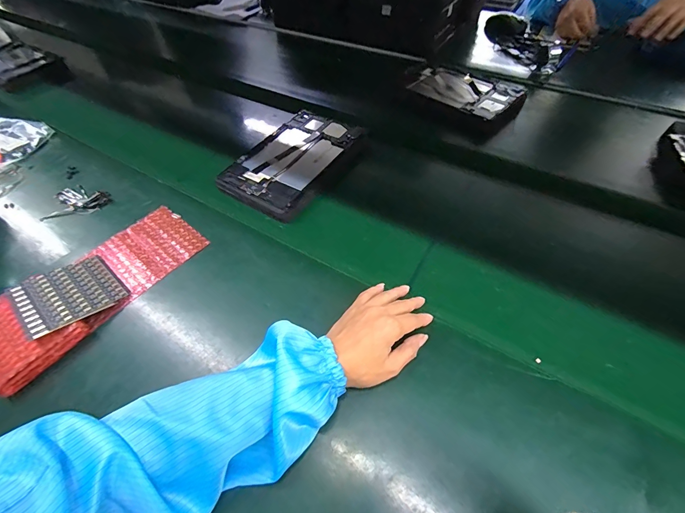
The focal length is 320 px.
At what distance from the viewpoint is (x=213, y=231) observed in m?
0.488

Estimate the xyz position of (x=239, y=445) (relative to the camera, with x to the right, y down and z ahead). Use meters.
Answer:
(-0.090, 0.165, 0.282)

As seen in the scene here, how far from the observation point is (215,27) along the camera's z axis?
3.629 ft

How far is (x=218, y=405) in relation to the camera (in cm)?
29.2

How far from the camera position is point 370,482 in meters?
0.301

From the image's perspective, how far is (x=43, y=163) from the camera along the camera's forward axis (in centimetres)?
61.9

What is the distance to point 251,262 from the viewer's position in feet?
1.445

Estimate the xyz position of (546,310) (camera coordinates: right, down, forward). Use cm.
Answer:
(25.5, 6.8, 40.6)

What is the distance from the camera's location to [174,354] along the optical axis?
0.379 metres

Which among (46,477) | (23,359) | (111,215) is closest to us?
(46,477)

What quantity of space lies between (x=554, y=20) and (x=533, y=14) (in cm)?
8.2

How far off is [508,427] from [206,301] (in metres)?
0.368

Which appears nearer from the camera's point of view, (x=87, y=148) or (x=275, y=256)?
(x=275, y=256)

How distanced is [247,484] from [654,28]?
1066 mm

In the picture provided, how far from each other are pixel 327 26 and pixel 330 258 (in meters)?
0.759

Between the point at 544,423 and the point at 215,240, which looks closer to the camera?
the point at 544,423

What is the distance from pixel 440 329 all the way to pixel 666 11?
85.4 cm

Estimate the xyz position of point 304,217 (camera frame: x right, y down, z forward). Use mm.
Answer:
(-59, -60, 501)

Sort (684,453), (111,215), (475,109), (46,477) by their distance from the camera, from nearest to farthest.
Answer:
(46,477) < (684,453) < (111,215) < (475,109)

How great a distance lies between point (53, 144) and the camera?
0.642 meters

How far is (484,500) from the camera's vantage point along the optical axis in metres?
0.286

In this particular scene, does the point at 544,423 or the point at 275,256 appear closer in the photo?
the point at 544,423

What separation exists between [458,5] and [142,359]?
0.986 meters
